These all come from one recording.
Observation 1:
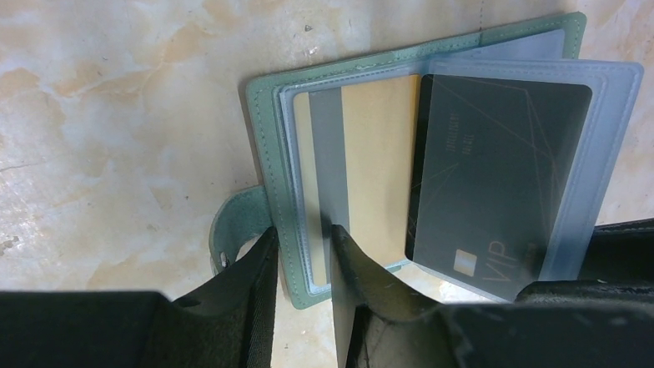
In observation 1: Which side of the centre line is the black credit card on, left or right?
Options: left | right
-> right
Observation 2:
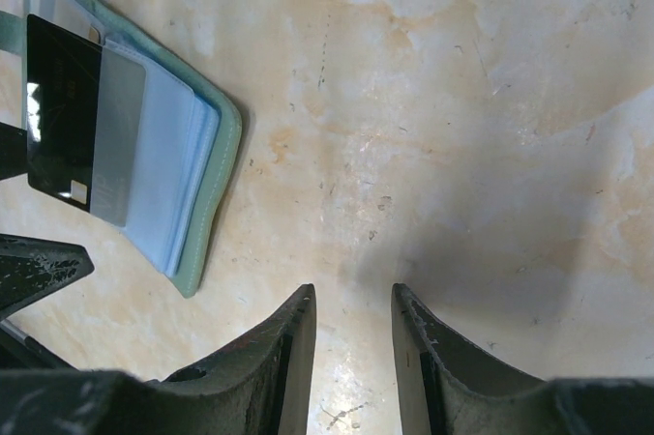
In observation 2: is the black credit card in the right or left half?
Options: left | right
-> left
